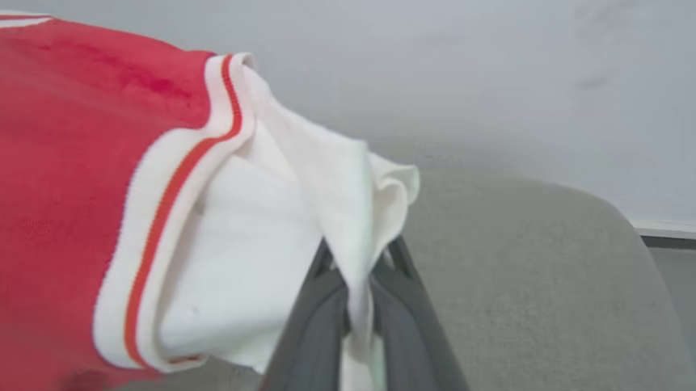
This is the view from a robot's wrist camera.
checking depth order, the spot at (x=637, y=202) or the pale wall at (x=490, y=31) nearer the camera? The pale wall at (x=490, y=31).
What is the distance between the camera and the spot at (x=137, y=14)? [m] 0.499 m.
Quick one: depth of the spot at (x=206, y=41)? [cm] 51.8 cm.
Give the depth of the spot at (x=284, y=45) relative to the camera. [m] 0.511 m.
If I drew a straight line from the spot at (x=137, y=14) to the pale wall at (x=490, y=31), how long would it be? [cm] 43.9 cm.
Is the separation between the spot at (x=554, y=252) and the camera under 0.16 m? No.
